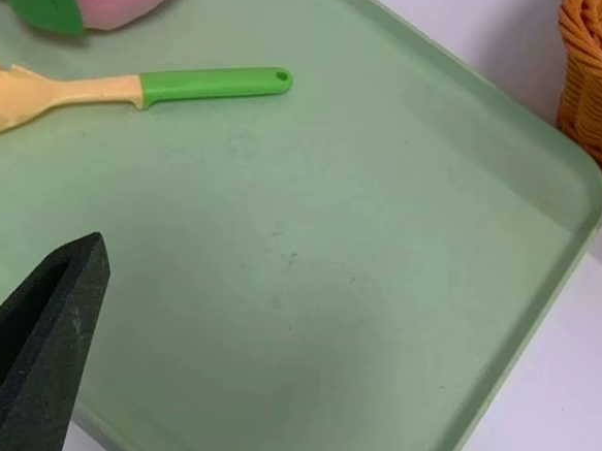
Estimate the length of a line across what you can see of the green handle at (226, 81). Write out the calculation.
Physical span ≈ 7.5 cm
Edges: (142, 90), (290, 76)
Span in the image = √((290 − 142)² + (90 − 76)²) = 149 px
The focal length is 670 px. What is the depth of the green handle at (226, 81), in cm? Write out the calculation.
Depth = focal length × physical span ÷ span in the image = 670 × 7.5 ÷ 149 = 33.7 cm
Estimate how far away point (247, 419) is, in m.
0.278
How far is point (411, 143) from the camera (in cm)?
35.2
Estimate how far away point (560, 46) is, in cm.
40.8
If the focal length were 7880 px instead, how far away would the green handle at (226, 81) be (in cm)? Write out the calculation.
Depth = focal length × physical span ÷ span in the image = 7880 × 7.5 ÷ 149 = 396.6 cm
